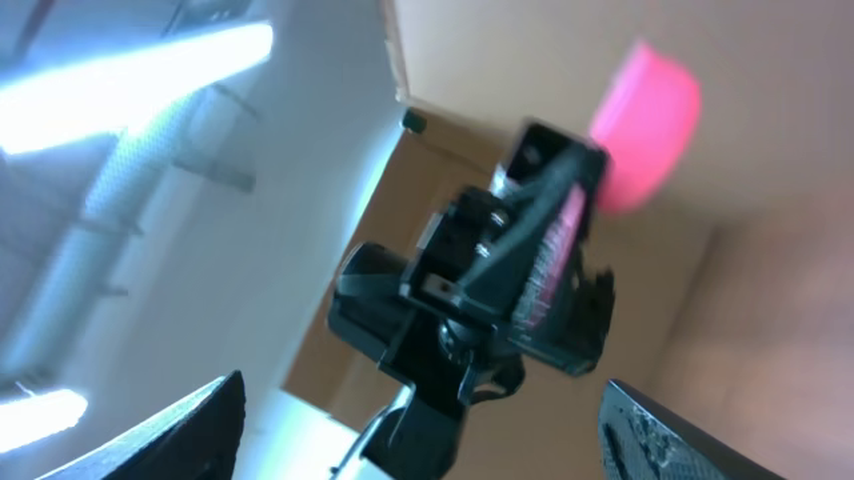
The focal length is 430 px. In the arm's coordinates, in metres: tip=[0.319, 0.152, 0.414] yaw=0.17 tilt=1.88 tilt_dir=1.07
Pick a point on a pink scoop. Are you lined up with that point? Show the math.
Pink scoop: pixel (647, 115)
Going straight down, the gripper lands: below the picture
Error right in the picture: about 0.127 m
Error up in the picture: about 0.042 m
Picture right, in the arm's axes = (cos(yaw), sin(yaw)) = (cos(0.17), sin(0.17)) = (0.986, 0.169)
Picture up, in the arm's axes = (-sin(yaw), cos(yaw)) = (-0.169, 0.986)
Move = error right * picture right + error up * picture up = 0.127 * (0.986, 0.169) + 0.042 * (-0.169, 0.986) = (0.118, 0.063) m
Target = tip + move = (0.319, 0.152) + (0.118, 0.063) = (0.437, 0.215) m
Length of the move = sqrt(0.118^2 + 0.063^2) = 0.134 m
Lined up (within 0.02 m)? 0.134 >= 0.02, so no
